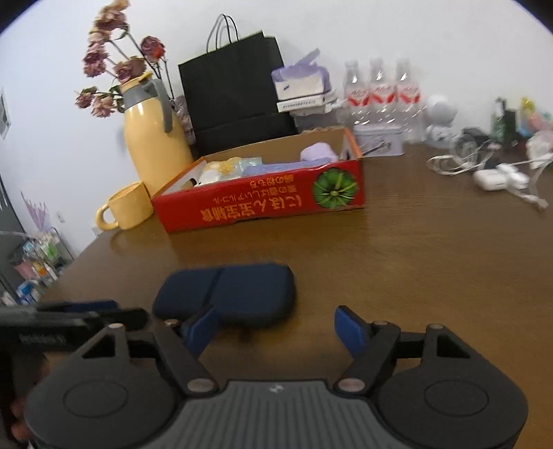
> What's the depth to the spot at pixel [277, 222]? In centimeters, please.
34.8 cm
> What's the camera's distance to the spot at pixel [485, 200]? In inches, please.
11.0 in
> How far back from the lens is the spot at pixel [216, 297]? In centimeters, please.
21.8 cm
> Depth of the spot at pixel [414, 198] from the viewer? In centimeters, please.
32.5 cm
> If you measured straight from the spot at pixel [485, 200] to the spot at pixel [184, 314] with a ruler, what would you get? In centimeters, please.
41.0 cm
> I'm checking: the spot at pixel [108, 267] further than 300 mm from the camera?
yes
